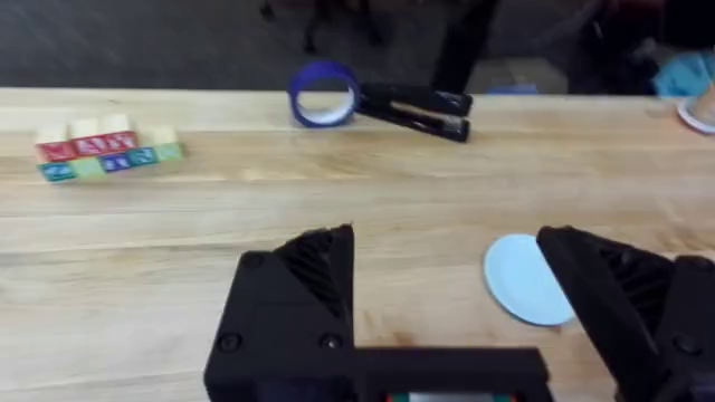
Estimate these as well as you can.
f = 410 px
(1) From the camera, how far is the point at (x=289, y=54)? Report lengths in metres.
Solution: 2.36
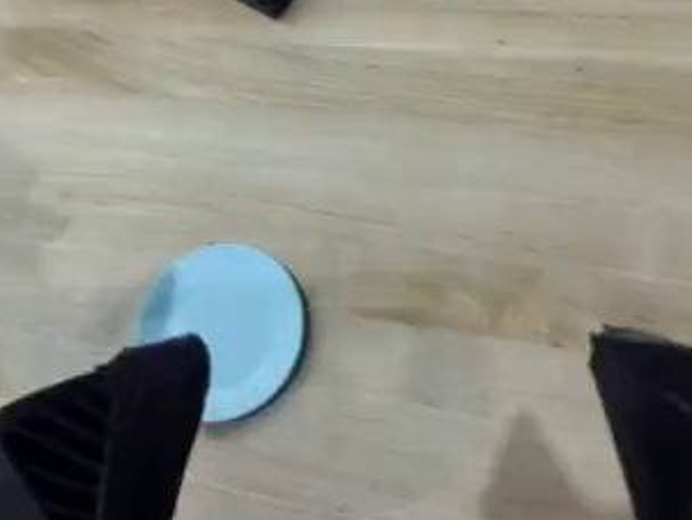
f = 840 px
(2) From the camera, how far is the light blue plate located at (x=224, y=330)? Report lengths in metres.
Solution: 0.54
